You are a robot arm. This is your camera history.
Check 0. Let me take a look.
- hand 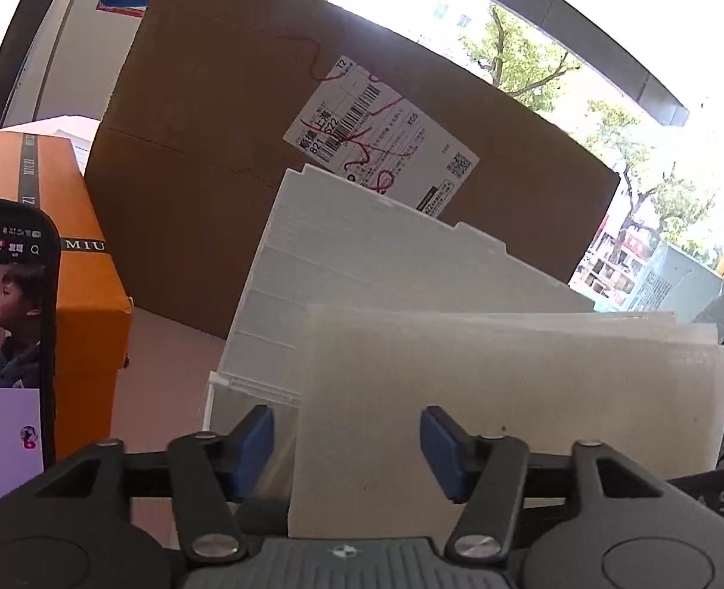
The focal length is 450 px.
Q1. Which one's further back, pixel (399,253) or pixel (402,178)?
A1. pixel (402,178)

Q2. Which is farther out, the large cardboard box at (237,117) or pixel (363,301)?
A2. large cardboard box at (237,117)

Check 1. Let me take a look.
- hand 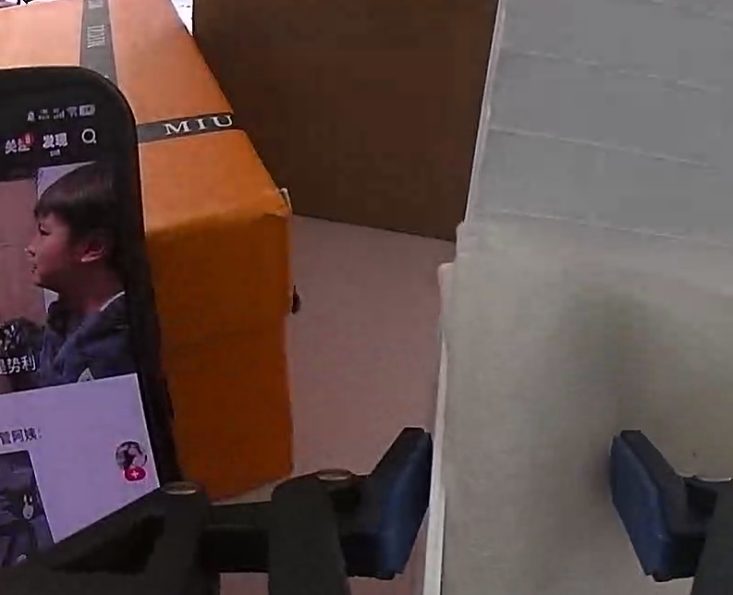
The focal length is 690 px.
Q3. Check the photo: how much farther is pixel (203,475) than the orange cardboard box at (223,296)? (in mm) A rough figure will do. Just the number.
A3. 42

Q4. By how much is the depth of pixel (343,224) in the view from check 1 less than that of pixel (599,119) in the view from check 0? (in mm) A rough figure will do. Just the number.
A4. 3148

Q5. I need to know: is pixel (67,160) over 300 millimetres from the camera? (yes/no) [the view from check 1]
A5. no

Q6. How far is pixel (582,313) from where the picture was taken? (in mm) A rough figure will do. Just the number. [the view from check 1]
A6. 160

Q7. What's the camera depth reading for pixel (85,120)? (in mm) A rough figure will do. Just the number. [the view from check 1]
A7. 143

